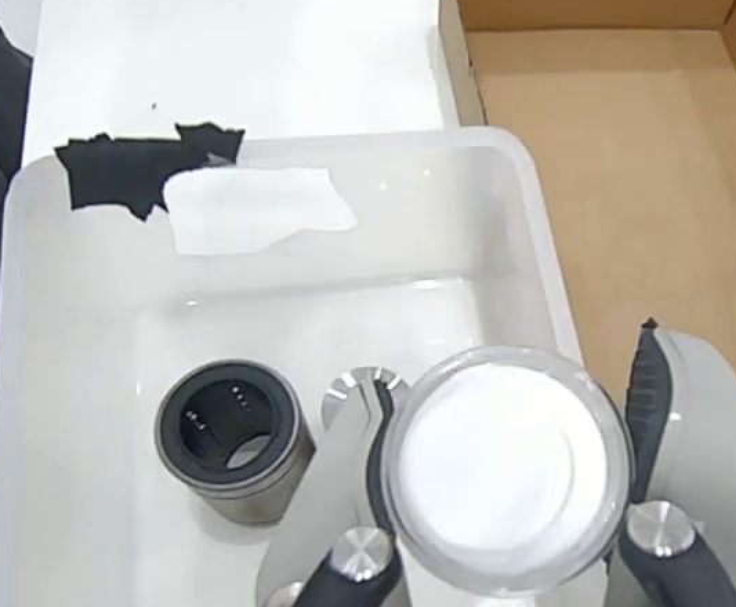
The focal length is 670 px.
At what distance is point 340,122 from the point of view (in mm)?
423

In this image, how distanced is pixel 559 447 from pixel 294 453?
17.5 cm

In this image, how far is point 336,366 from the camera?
13.56 inches

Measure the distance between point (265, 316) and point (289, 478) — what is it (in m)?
0.112

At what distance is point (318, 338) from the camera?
0.352m

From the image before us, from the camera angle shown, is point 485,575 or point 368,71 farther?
point 368,71

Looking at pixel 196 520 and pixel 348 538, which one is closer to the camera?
pixel 348 538

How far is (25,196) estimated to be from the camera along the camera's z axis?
0.277 metres

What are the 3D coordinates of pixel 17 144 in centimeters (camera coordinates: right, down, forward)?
(-27.7, -12.6, 62.1)

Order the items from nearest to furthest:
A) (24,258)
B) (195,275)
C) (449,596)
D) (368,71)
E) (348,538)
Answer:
(348,538)
(24,258)
(449,596)
(195,275)
(368,71)

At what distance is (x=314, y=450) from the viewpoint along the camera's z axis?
0.289 meters

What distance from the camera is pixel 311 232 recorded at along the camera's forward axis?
328mm

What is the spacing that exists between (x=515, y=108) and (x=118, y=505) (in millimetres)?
309

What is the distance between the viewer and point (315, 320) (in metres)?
0.357

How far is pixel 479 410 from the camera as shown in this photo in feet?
0.344

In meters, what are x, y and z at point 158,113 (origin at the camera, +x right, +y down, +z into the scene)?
(-0.118, -0.107, 0.430)

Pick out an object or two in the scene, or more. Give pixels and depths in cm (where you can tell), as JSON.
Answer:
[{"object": "clear plastic tray", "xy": [17, 373]}, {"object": "black cylindrical bearing", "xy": [232, 443], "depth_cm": 30.6}]

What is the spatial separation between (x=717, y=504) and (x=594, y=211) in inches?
12.33
